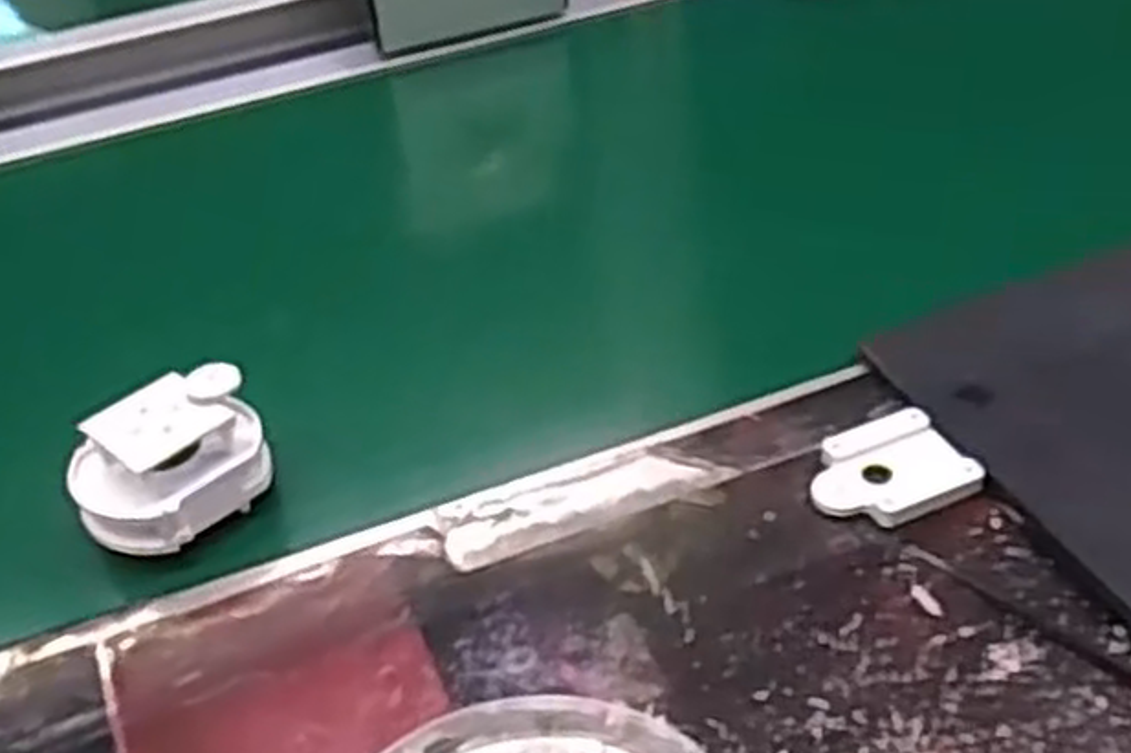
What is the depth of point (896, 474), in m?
0.472
